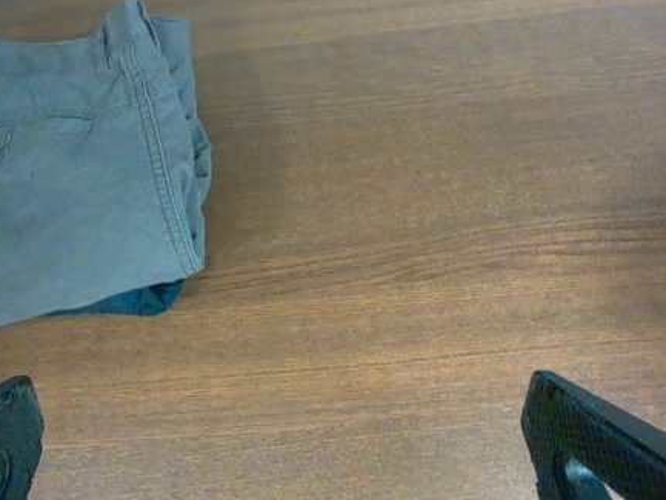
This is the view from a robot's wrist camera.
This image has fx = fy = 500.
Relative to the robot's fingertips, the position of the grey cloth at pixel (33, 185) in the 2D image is higher.
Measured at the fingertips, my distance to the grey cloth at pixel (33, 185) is 31.8 cm.
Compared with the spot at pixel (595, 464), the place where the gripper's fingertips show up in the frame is higher.
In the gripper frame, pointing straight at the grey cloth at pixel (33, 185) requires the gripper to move down.
